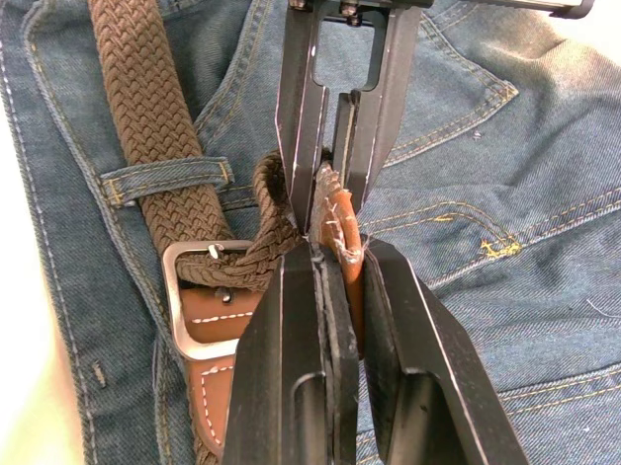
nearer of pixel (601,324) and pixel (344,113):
Pixel (344,113).
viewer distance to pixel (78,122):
163 mm.
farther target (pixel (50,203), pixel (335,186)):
Pixel (50,203).
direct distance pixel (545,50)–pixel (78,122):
263 mm.
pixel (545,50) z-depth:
235 mm.
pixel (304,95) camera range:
117 mm.
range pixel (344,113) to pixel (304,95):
14 mm.
